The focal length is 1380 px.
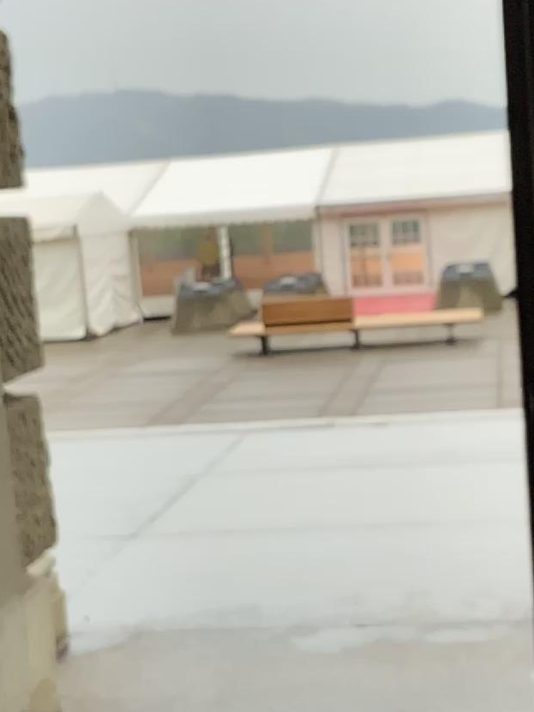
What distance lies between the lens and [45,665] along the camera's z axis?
13.3 ft

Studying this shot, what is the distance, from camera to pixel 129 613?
487 centimetres

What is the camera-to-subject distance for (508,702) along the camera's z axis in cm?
371

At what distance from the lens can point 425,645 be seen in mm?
4244

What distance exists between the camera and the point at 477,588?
15.8 feet
